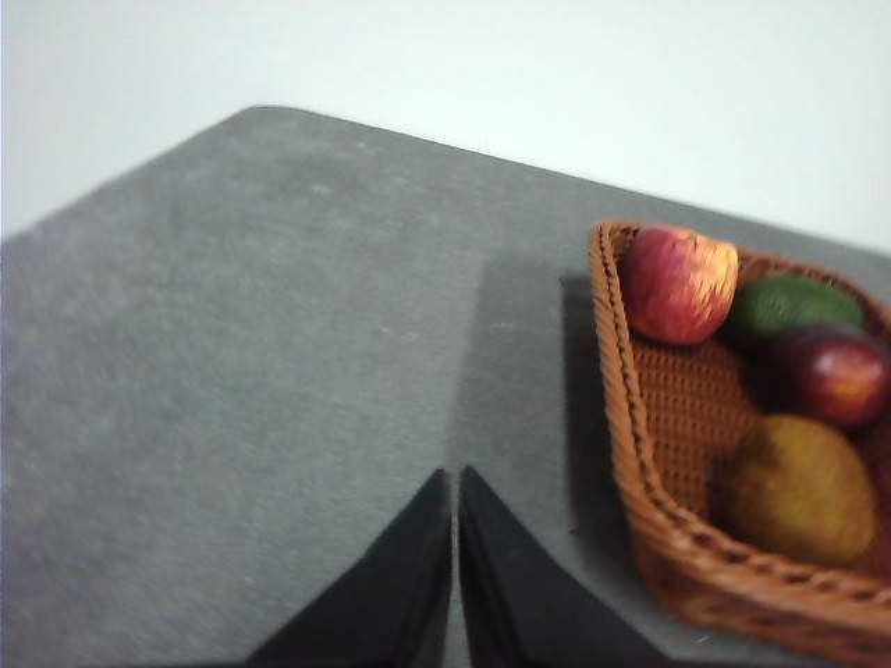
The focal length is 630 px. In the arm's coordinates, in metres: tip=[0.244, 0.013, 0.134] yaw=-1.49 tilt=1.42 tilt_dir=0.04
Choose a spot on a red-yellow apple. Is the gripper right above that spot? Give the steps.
Red-yellow apple: pixel (678, 283)
Spot straight below the gripper: below the image
Gap right in the image ≈ 0.143 m
Gap up in the image ≈ 0.245 m
Image right, in the arm's axes = (cos(yaw), sin(yaw)) = (cos(-1.49), sin(-1.49)) = (0.081, -0.997)
Image up, in the arm's axes = (-sin(yaw), cos(yaw)) = (0.997, 0.081)
Move = gap right · image right + gap up · image up = 0.143 · (0.081, -0.997) + 0.245 · (0.997, 0.081) = (0.256, -0.123) m
Target = tip + move = (0.244, 0.013) + (0.256, -0.123) = (0.500, -0.110) m
Length of the move = √(0.256² + (-0.123)²) = 0.284 m
Lined up (within 0.02 m)? 0.284 ≥ 0.02, so no
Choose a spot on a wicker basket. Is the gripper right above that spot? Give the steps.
Wicker basket: pixel (628, 418)
Spot straight below the gripper: below the image
Gap right in the image ≈ 0.081 m
Gap up in the image ≈ 0.111 m
Image right, in the arm's axes = (cos(yaw), sin(yaw)) = (cos(-1.49), sin(-1.49)) = (0.081, -0.997)
Image up, in the arm's axes = (-sin(yaw), cos(yaw)) = (0.997, 0.081)
Move = gap right · image right + gap up · image up = 0.081 · (0.081, -0.997) + 0.111 · (0.997, 0.081) = (0.117, -0.072) m
Target = tip + move = (0.244, 0.013) + (0.117, -0.072) = (0.361, -0.059) m
Length of the move = √(0.117² + (-0.072)²) = 0.137 m
Lined up (within 0.02 m)? 0.137 ≥ 0.02, so no
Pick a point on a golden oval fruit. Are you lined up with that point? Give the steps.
Golden oval fruit: pixel (797, 487)
Spot straight below the gripper: below the image
Gap right in the image ≈ 0.150 m
Gap up in the image ≈ 0.095 m
Image right, in the arm's axes = (cos(yaw), sin(yaw)) = (cos(-1.49), sin(-1.49)) = (0.081, -0.997)
Image up, in the arm's axes = (-sin(yaw), cos(yaw)) = (0.997, 0.081)
Move = gap right · image right + gap up · image up = 0.150 · (0.081, -0.997) + 0.095 · (0.997, 0.081) = (0.107, -0.142) m
Target = tip + move = (0.244, 0.013) + (0.107, -0.142) = (0.351, -0.129) m
Length of the move = √(0.107² + (-0.142)²) = 0.178 m
Lined up (within 0.02 m)? 0.178 ≥ 0.02, so no
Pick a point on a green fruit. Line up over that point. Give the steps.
Green fruit: pixel (794, 302)
Spot straight below the gripper: below the image
Gap right in the image ≈ 0.220 m
Gap up in the image ≈ 0.254 m
Image right, in the arm's axes = (cos(yaw), sin(yaw)) = (cos(-1.49), sin(-1.49)) = (0.081, -0.997)
Image up, in the arm's axes = (-sin(yaw), cos(yaw)) = (0.997, 0.081)
Move = gap right · image right + gap up · image up = 0.220 · (0.081, -0.997) + 0.254 · (0.997, 0.081) = (0.271, -0.199) m
Target = tip + move = (0.244, 0.013) + (0.271, -0.199) = (0.515, -0.186) m
Length of the move = √(0.271² + (-0.199)²) = 0.336 m
Lined up before moving (within 0.02 m)? 0.336 ≥ 0.02, so no
